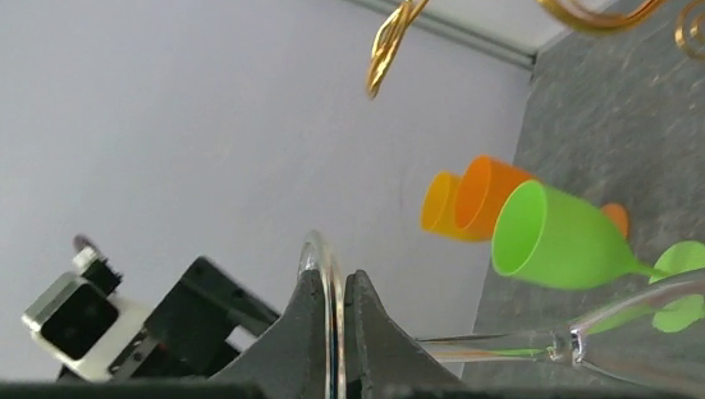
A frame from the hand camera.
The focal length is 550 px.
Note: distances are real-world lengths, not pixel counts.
Say how far the spot at (x=674, y=275) is from the spot at (x=315, y=384). -> 479 millimeters
Find out if the spot at (x=315, y=384) is farther than 100 millimeters from the camera
(yes/no) -> No
Which sits further from the lens, the spot at (x=674, y=275) or the spot at (x=49, y=225)? -> The spot at (x=49, y=225)
Give the 3D distance separating the spot at (x=164, y=85) and the spot at (x=49, y=225). -> 276 millimeters
closer one? the spot at (x=291, y=102) / the spot at (x=635, y=22) -> The spot at (x=635, y=22)
Distance of the spot at (x=164, y=85) from the lens? -> 875 millimeters
What's the distance between the spot at (x=8, y=60) and the spot at (x=635, y=22)? -> 852 millimeters
